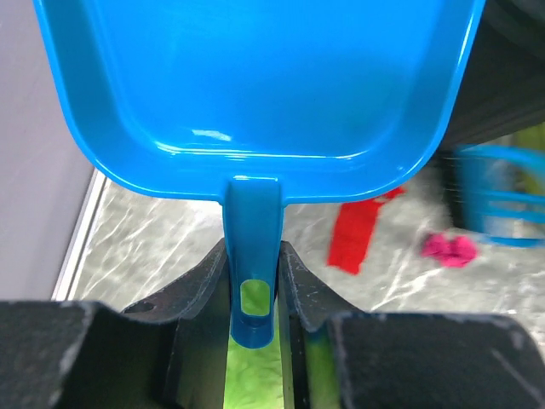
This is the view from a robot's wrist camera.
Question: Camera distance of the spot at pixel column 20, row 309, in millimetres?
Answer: ~35 mm

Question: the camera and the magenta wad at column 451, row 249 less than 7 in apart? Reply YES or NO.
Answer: NO

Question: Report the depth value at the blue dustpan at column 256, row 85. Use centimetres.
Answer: ~10.9 cm

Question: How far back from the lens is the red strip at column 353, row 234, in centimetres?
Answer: ~40.3 cm

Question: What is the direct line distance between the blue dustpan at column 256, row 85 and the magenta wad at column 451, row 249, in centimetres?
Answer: ~37.0 cm

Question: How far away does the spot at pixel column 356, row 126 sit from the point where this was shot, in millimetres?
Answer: ~115 mm

